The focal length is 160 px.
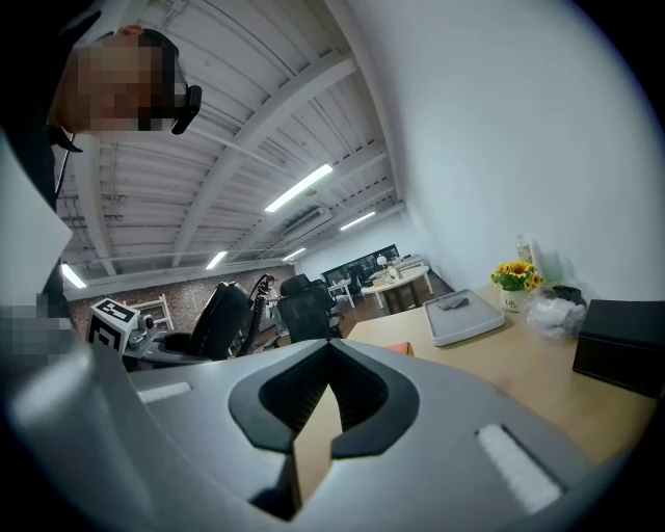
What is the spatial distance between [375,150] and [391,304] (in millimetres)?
2648

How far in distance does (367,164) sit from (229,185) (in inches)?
94.55

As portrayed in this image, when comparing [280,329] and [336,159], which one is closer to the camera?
[336,159]

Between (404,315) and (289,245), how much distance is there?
4362mm

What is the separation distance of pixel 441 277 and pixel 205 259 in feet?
21.452

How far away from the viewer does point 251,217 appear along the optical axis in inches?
134.48

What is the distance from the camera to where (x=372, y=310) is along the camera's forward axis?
11.195 feet

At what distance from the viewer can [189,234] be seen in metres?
2.310

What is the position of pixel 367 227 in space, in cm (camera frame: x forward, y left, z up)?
(466.0, -103.4, 114.8)

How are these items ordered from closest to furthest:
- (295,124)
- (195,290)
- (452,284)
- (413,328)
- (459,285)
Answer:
(413,328) → (295,124) → (459,285) → (452,284) → (195,290)

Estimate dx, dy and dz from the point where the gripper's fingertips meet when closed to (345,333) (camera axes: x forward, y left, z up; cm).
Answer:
(262.3, -22.7, -120.0)

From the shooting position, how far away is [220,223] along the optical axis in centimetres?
303.3

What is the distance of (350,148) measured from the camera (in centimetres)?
234.6

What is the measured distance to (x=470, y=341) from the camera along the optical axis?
1.236ft

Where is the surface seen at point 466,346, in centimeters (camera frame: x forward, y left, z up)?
(36.7, -41.0, -25.4)

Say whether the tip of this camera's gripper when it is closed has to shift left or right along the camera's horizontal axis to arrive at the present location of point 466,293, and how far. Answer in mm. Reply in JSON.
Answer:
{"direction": "right", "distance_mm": 677}

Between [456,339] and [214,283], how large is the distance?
5773 millimetres

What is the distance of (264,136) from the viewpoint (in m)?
1.303

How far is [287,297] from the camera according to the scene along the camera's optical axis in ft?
5.182

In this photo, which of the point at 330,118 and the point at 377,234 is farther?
the point at 377,234

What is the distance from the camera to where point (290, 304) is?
154.9 centimetres

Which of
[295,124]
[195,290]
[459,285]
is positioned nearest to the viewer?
[295,124]

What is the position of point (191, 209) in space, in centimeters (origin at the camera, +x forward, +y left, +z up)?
(202.2, 237.7, 92.7)

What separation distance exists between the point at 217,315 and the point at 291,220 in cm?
436.8

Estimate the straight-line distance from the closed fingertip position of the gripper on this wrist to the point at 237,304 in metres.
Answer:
0.151

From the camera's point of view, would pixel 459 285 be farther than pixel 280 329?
No

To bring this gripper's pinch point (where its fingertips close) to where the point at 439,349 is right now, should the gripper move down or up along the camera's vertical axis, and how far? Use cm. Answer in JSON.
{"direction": "down", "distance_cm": 22.9}
